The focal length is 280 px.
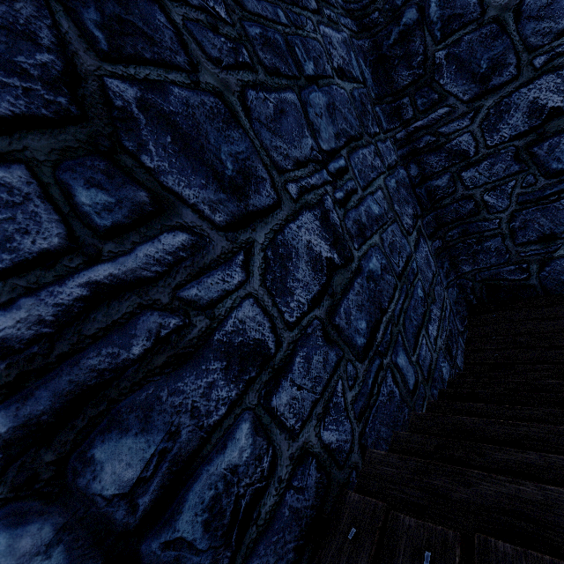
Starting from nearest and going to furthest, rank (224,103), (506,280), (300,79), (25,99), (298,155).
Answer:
(25,99) → (224,103) → (298,155) → (300,79) → (506,280)

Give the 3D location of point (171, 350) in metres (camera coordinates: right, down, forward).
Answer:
(-0.43, 0.27, 1.09)

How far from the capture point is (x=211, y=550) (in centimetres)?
106

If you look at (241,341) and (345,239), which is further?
(345,239)

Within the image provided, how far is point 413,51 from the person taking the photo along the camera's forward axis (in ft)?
12.3

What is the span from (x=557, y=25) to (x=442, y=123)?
1.28 m

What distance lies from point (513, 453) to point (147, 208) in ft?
7.19

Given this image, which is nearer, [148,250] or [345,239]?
[148,250]

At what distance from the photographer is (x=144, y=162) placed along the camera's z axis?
3.84 ft

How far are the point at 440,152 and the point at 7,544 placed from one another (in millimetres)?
5194

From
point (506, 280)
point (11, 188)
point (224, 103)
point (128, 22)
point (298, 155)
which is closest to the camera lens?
point (11, 188)

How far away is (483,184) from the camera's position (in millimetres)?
4027

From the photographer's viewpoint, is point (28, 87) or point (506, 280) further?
point (506, 280)

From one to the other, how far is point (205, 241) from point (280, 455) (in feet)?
3.59

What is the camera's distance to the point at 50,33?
101 centimetres

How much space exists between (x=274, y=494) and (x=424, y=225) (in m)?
4.09

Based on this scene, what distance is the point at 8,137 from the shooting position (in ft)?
2.83

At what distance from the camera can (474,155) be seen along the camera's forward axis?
3.92 m

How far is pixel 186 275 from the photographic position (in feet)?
3.96

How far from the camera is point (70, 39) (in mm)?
1055

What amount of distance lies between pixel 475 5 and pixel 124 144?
4467 millimetres

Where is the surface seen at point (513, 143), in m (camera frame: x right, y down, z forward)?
(3.00, -1.80, 3.66)

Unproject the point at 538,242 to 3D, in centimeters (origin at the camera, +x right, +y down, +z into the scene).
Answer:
(365, -56, 401)
